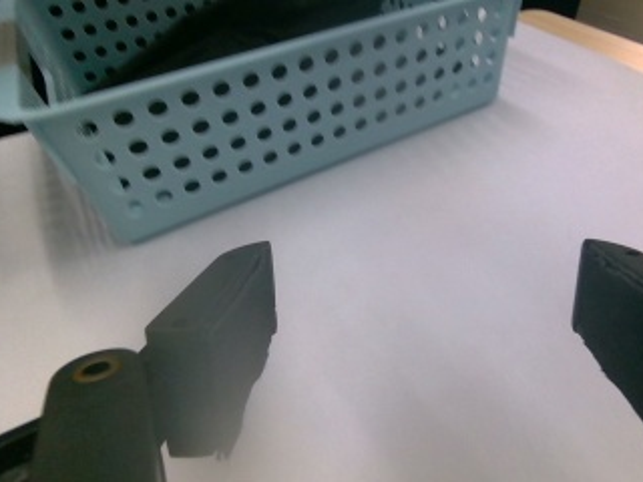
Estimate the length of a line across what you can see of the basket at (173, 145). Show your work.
Actual size ≈ 23.0 cm
Edge pixels: (5, 120), (439, 120)
Size in the image = 439 - 5 = 434 px
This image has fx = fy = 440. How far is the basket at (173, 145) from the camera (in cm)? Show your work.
Depth = focal length * actual size / size in the image = 440 * 23.0 / 434 = 23.3 cm
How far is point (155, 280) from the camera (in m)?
0.221
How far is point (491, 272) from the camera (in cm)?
21.4
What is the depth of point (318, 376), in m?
0.181
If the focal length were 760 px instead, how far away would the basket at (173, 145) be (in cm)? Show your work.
Depth = focal length * actual size / size in the image = 760 * 23.0 / 434 = 40.3 cm
